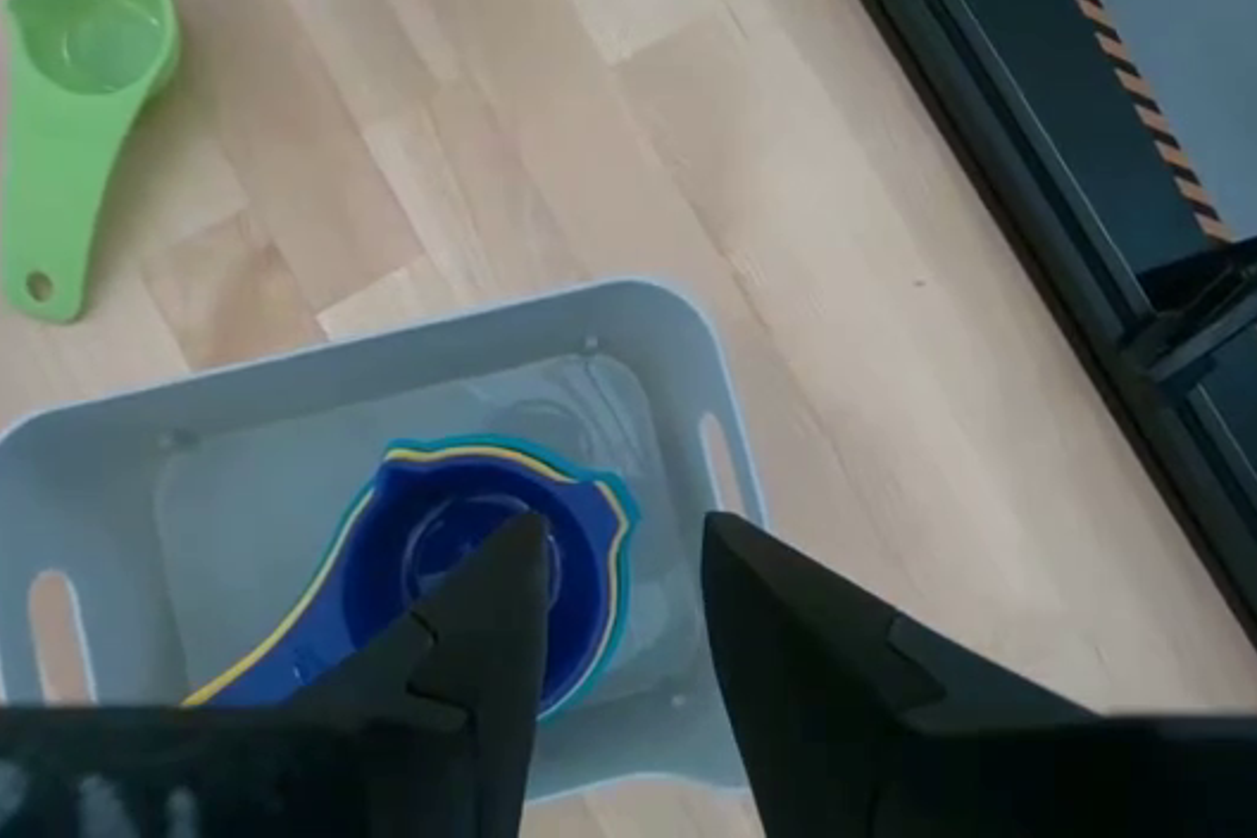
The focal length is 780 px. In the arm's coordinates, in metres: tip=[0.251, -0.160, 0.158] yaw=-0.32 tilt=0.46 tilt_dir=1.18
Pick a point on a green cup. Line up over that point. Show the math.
Green cup: pixel (86, 101)
Where the gripper would land: (587, 514)
Error right in the picture ≈ -0.166 m
Error up in the picture ≈ 0.136 m
Picture right, in the arm's axes = (cos(yaw), sin(yaw)) = (cos(-0.32), sin(-0.32)) = (0.949, -0.315)
Picture up, in the arm's axes = (-sin(yaw), cos(yaw)) = (0.315, 0.949)
Move = error right * picture right + error up * picture up = -0.166 * (0.949, -0.315) + 0.136 * (0.315, 0.949) = (-0.115, 0.181) m
Goal = tip + move = (0.251, -0.160) + (-0.115, 0.181) = (0.136, 0.021) m
Length of the move = sqrt((-0.115)^2 + 0.181^2) = 0.214 m
Lined up before moving (within 0.02 m)? 0.214 >= 0.02, so no
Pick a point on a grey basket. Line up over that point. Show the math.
Grey basket: pixel (86, 434)
Where the gripper would land: (587, 514)
Error right in the picture ≈ -0.139 m
Error up in the picture ≈ 0.021 m
Picture right, in the arm's axes = (cos(yaw), sin(yaw)) = (cos(-0.32), sin(-0.32)) = (0.949, -0.315)
Picture up, in the arm's axes = (-sin(yaw), cos(yaw)) = (0.315, 0.949)
Move = error right * picture right + error up * picture up = -0.139 * (0.949, -0.315) + 0.021 * (0.315, 0.949) = (-0.125, 0.064) m
Goal = tip + move = (0.251, -0.160) + (-0.125, 0.064) = (0.126, -0.096) m
Length of the move = sqrt((-0.125)^2 + 0.064^2) = 0.140 m
Lined up before moving (within 0.02 m)? 0.140 >= 0.02, so no
